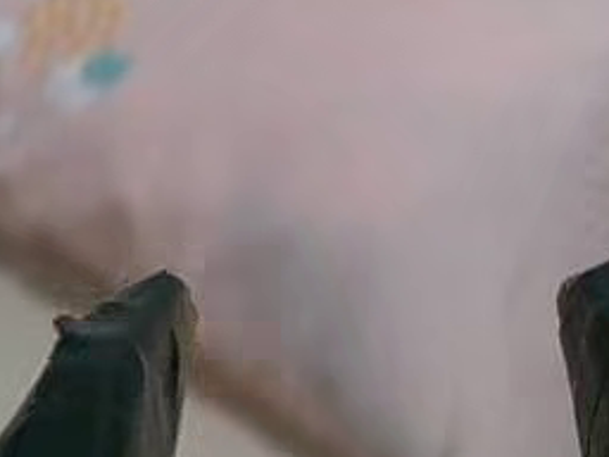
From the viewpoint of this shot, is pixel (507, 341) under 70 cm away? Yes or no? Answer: Yes
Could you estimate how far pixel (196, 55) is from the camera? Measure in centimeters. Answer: ~44.6 cm
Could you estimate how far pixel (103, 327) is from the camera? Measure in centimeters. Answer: ~8.8 cm
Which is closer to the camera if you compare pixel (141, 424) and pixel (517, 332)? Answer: Pixel (141, 424)
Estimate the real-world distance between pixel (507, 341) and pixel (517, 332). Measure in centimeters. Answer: ~0.6 cm
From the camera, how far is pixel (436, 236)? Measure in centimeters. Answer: ~38.9 cm
